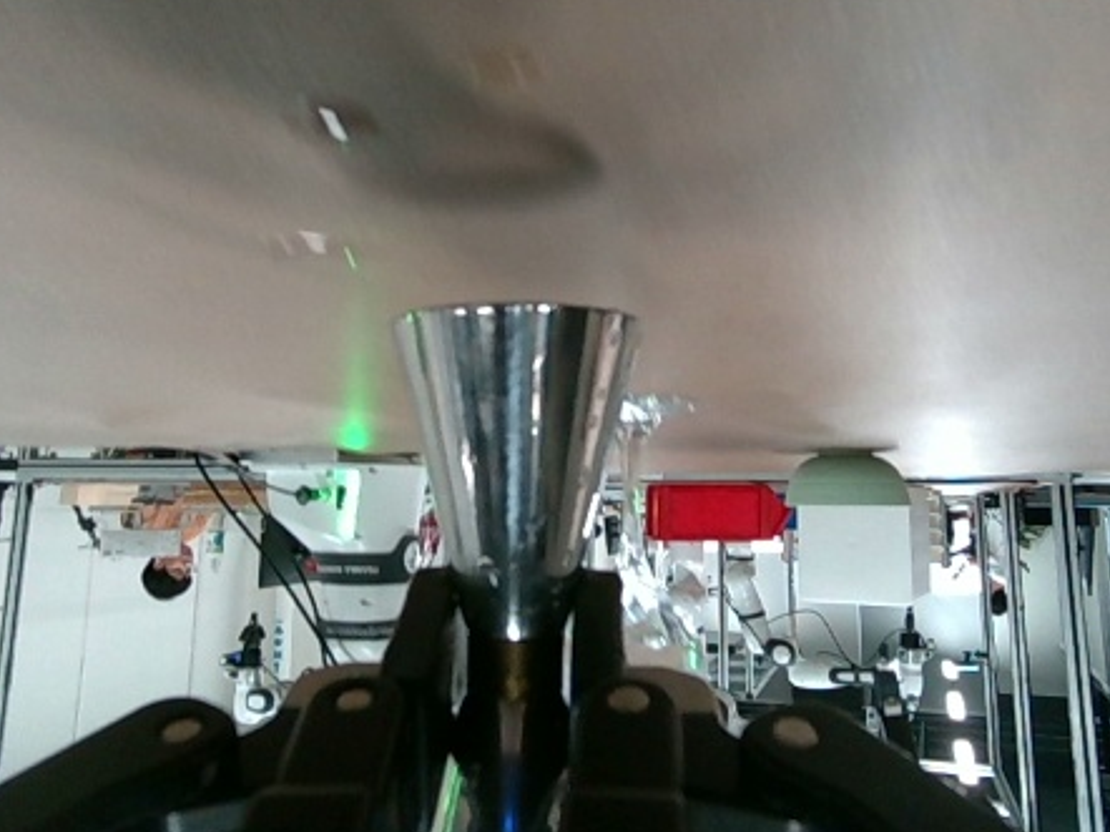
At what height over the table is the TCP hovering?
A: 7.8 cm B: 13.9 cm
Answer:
A
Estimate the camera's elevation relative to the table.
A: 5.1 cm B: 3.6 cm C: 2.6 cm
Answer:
A
